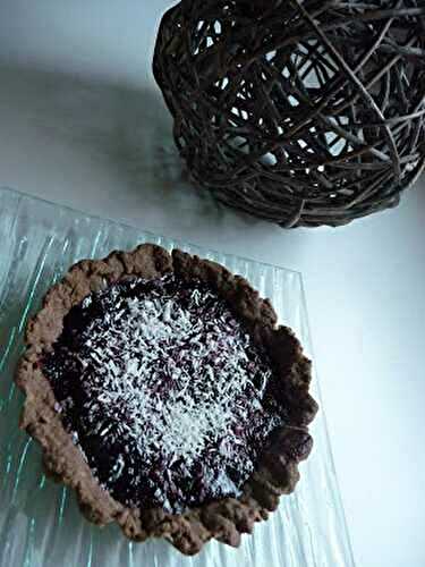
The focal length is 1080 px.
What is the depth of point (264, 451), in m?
0.37
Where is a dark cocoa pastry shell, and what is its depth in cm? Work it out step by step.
Location: (70, 455)
Endpoints: (57, 285), (270, 509)
Size in the image = sqrt((270 - 57)^2 + (509 - 285)^2) = 309 px
Physical size ≈ 10.4 cm
Depth = focal length * physical size / size in the image = 1080 * 10.4 / 309 = 36.3 cm
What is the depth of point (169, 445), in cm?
35.6
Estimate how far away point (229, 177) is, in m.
0.41
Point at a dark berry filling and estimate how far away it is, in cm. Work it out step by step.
Location: (163, 391)
Endpoints: (93, 294), (236, 493)
Size in the image = sqrt((236 - 93)^2 + (493 - 294)^2) = 245 px
Physical size ≈ 8.3 cm
Depth = focal length * physical size / size in the image = 1080 * 8.3 / 245 = 36.6 cm
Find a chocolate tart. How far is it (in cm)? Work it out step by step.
Location: (166, 396)
Endpoints: (64, 278), (268, 514)
Size in the image = sqrt((268 - 64)^2 + (514 - 278)^2) = 312 px
Physical size ≈ 10.6 cm
Depth = focal length * physical size / size in the image = 1080 * 10.6 / 312 = 36.7 cm
